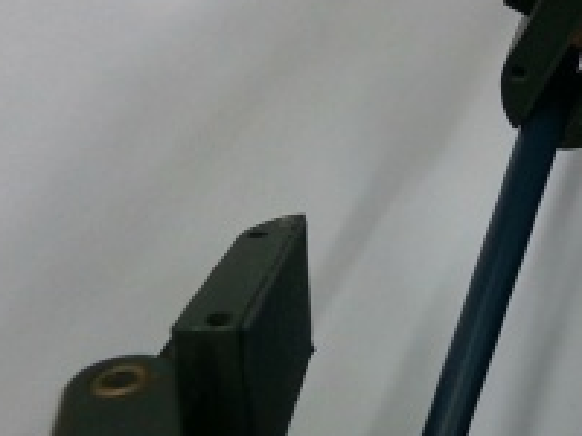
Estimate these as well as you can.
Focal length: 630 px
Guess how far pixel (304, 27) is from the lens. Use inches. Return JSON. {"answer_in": 8.8}
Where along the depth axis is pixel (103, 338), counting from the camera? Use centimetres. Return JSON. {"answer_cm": 17.0}
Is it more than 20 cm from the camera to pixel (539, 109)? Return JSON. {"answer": false}
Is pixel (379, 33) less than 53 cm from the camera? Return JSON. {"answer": true}
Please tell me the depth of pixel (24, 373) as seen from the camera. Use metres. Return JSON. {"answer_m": 0.167}
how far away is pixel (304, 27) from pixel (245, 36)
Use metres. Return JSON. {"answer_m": 0.020}
